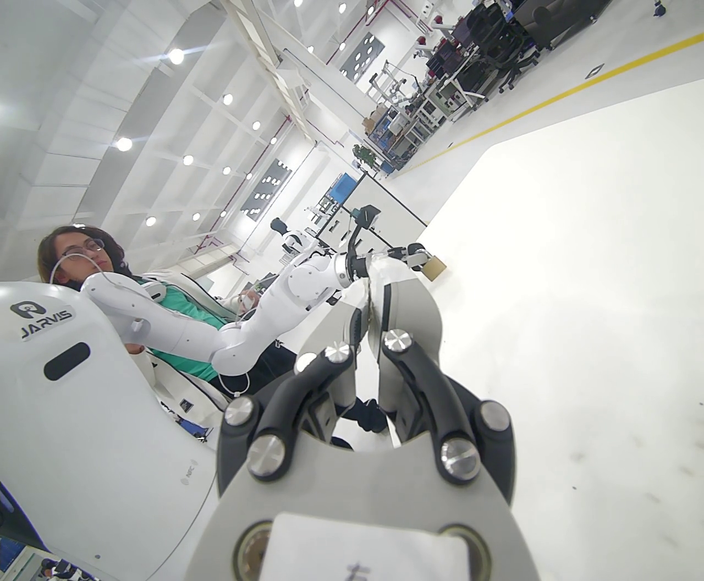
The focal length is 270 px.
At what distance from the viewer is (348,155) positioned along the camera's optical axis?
6.301m

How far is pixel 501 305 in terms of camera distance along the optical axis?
1.115 feet

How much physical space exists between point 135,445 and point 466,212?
2.390 ft

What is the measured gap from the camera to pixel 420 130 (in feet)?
20.003

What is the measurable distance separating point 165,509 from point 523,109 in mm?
3866

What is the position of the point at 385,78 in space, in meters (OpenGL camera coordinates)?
(0.826, 4.691, -6.137)

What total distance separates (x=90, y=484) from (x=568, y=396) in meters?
0.519

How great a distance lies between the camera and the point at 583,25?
278.2cm

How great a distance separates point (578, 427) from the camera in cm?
18.6

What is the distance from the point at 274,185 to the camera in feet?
20.896

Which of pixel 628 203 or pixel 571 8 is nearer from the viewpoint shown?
pixel 628 203

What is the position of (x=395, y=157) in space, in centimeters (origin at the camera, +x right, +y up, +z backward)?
(107.4, 282.2, -630.3)

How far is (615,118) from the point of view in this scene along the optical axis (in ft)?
1.134

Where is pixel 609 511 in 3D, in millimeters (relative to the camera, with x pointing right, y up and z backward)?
(163, -150, -140)

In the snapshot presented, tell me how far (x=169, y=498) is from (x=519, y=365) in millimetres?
476

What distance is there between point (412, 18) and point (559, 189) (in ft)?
25.856

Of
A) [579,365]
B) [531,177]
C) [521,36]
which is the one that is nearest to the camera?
[579,365]

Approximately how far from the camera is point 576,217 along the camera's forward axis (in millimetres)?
316

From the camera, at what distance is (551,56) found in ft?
9.914

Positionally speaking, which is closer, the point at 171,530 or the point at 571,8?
the point at 171,530

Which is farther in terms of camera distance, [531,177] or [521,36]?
[521,36]

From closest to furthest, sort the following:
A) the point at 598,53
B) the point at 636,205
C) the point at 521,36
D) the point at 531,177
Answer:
the point at 636,205 < the point at 531,177 < the point at 598,53 < the point at 521,36

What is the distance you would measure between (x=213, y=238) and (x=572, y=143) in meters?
7.291
